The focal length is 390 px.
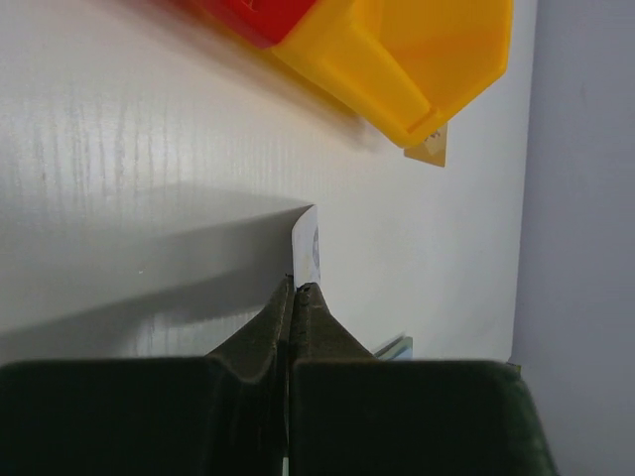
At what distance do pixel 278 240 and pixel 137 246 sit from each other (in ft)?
0.229

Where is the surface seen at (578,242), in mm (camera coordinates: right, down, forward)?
(432, -1, 642)

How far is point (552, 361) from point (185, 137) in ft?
2.465

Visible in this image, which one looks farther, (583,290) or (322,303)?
(583,290)

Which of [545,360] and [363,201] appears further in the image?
[545,360]

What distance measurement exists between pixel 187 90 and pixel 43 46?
0.046 metres

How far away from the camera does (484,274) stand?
499 millimetres

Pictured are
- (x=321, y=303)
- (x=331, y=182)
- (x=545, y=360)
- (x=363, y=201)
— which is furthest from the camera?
(x=545, y=360)

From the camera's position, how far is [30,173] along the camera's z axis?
0.108m

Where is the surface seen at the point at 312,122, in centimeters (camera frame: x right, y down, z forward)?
(-0.4, -6.3, 20.2)

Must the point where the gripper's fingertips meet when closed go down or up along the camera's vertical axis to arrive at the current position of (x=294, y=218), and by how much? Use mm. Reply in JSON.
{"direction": "up", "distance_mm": 31}

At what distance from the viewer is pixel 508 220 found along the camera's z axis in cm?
57.8

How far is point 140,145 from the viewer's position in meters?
0.132

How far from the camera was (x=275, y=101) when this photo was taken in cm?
18.0

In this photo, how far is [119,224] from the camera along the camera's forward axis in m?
0.128

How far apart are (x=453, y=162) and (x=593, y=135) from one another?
40.5 cm

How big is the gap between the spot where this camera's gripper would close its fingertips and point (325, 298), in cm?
7.8

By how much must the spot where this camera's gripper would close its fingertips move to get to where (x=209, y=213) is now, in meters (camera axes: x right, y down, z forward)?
(-0.038, -0.030, 0.007)

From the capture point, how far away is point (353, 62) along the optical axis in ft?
0.524

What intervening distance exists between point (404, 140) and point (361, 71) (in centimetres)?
6.3

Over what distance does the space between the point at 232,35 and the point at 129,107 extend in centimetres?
5.7

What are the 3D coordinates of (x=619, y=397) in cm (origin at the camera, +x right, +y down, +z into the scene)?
(49.0, 25.3, 62.8)

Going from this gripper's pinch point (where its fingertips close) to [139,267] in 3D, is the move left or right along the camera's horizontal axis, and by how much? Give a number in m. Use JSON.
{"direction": "left", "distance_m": 0.057}

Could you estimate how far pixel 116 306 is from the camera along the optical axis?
0.425ft

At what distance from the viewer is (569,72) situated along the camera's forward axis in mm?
629

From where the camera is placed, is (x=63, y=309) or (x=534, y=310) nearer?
(x=63, y=309)

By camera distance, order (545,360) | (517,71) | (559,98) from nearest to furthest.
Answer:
1. (517,71)
2. (559,98)
3. (545,360)
